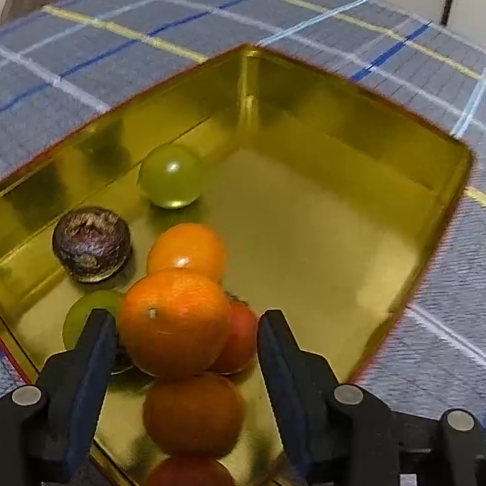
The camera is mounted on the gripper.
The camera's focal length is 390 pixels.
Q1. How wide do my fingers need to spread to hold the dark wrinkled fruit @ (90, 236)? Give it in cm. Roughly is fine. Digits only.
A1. 4

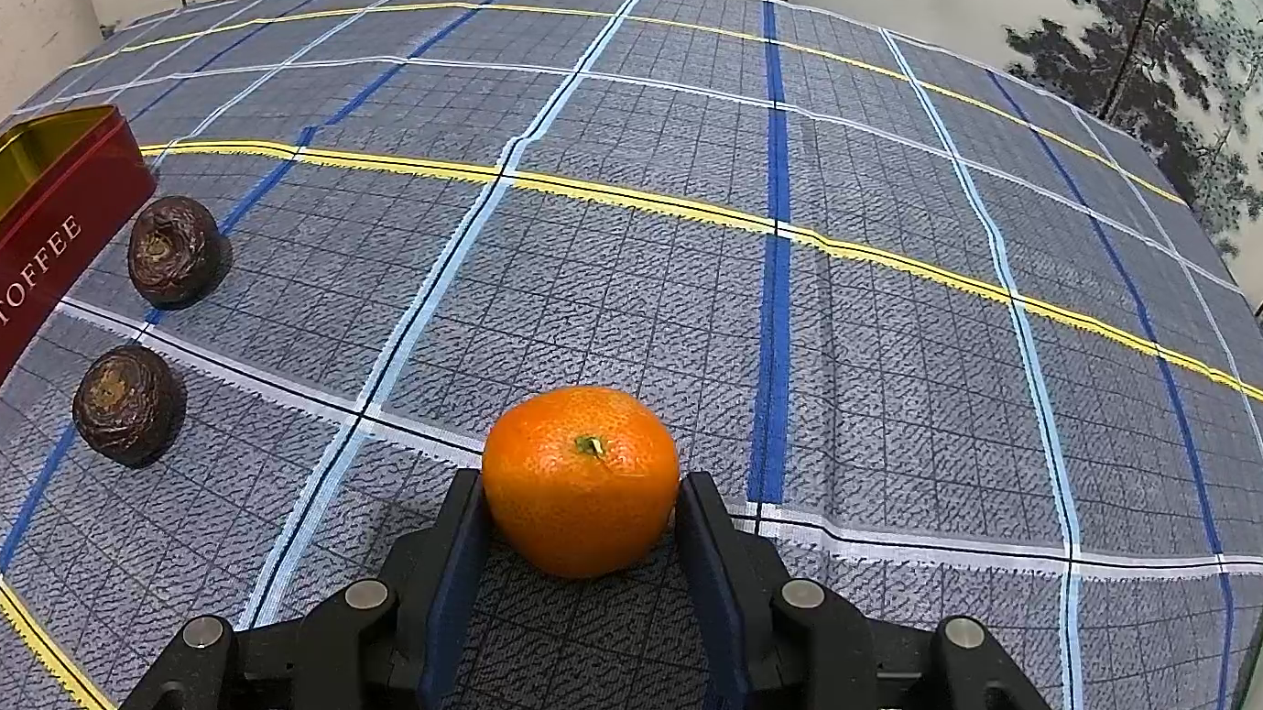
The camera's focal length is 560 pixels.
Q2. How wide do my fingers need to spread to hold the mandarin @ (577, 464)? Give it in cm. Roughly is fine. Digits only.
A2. 4

